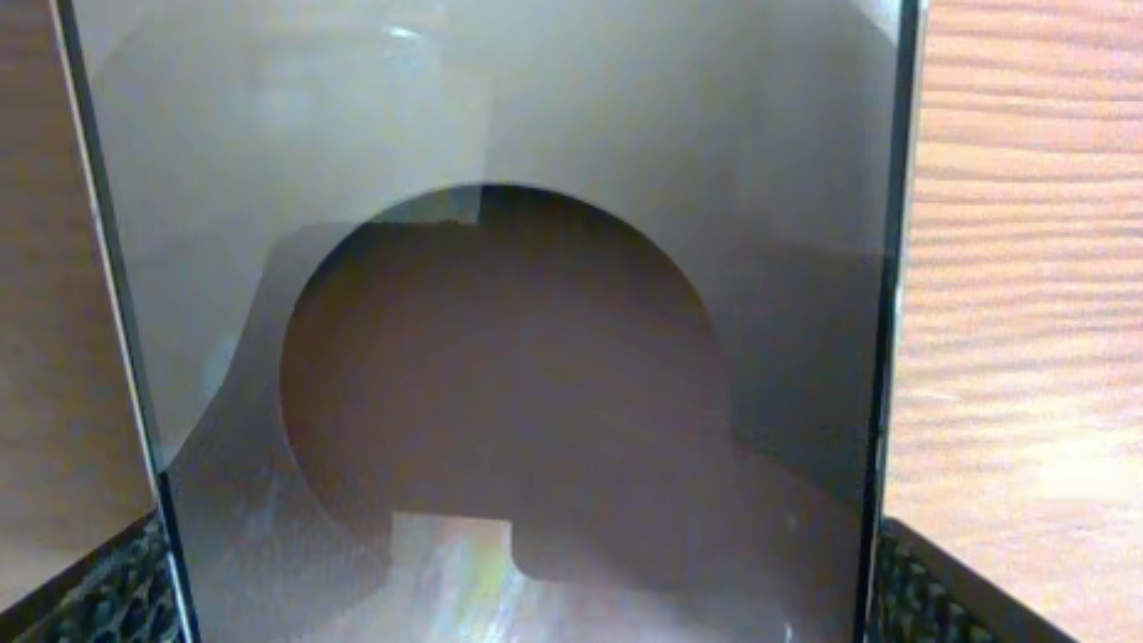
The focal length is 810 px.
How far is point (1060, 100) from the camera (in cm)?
13.3
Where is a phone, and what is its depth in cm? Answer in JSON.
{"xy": [493, 82], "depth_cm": 7.1}
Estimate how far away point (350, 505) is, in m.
0.08
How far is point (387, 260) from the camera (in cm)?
7.7
